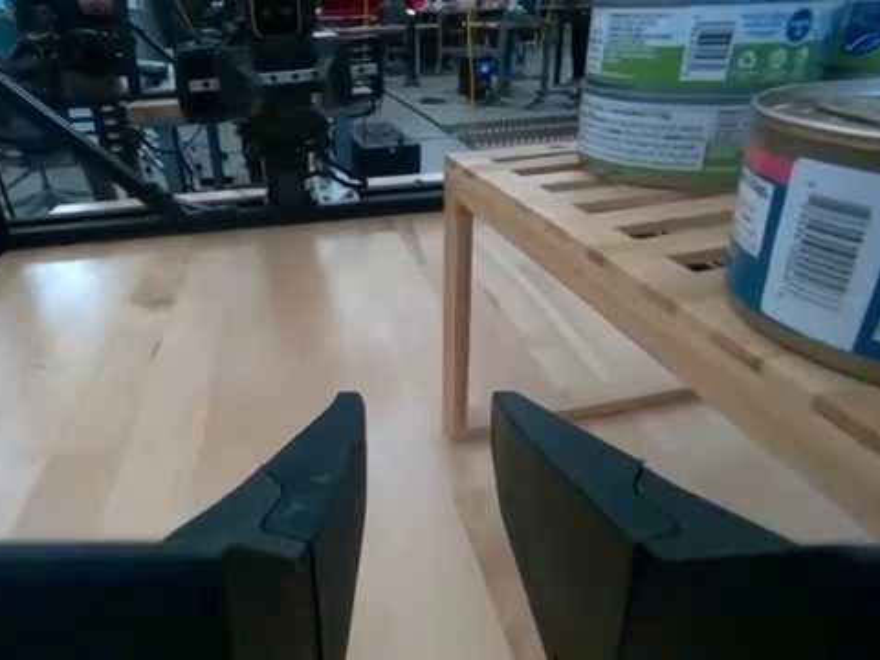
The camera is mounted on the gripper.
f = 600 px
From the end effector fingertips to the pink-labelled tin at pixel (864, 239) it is 3.5 inches.
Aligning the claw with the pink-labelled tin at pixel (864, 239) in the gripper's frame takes 3.2 inches right and 1.3 inches up.
